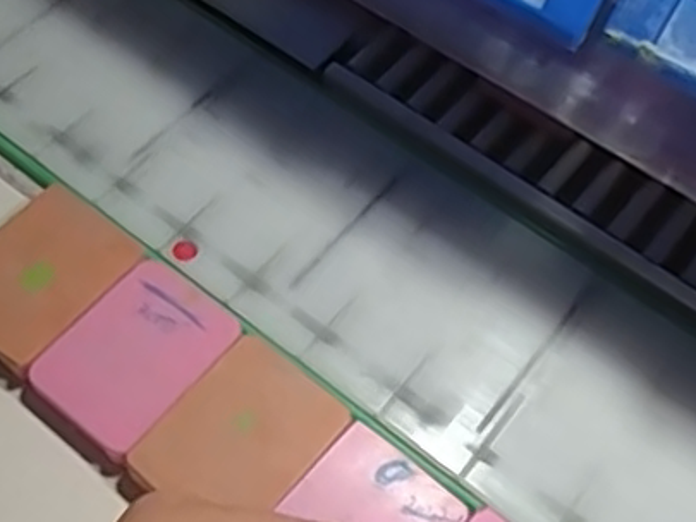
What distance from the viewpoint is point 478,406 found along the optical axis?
0.376 meters

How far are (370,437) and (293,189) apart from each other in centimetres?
12.2

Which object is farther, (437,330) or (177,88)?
(177,88)

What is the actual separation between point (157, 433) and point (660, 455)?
18.9 centimetres

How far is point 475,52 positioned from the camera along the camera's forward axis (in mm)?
341

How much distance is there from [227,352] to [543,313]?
0.130m

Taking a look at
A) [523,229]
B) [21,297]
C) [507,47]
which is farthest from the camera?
[523,229]

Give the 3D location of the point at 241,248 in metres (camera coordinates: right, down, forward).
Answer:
(-0.045, -0.005, 0.403)

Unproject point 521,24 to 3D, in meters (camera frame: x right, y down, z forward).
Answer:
(0.060, -0.082, 0.336)

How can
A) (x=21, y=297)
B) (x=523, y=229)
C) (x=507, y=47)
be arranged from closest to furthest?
(x=507, y=47)
(x=21, y=297)
(x=523, y=229)

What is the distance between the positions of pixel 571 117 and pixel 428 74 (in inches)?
5.72

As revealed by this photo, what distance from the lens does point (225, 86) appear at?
0.447 metres

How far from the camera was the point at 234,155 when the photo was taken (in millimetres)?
429

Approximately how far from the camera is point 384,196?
16.60 inches

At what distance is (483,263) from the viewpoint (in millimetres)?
408

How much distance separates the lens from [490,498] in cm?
35.4

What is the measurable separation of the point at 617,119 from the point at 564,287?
97 millimetres

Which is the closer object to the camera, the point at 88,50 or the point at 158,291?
the point at 158,291

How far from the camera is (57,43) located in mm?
452

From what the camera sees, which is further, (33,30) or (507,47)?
(33,30)

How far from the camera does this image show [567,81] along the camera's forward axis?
13.09 inches

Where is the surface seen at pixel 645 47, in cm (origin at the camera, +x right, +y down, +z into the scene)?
(9.0, -6.5, 29.6)

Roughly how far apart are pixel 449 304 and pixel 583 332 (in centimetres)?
5.5
